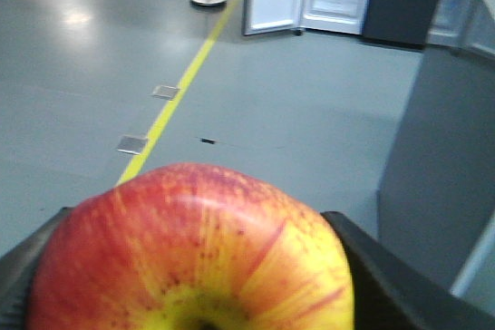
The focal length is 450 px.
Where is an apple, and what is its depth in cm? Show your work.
Pixel: (193, 262)
Opposite edges: (40, 262), (346, 262)
Apparent size = 346 − 40 = 306 px
True size ≈ 6.3 cm
Depth = focal length × true size / apparent size = 450 × 6.3 / 306 = 9.3 cm
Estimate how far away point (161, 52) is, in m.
2.640
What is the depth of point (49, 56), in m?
2.581
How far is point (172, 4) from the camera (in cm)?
321.2
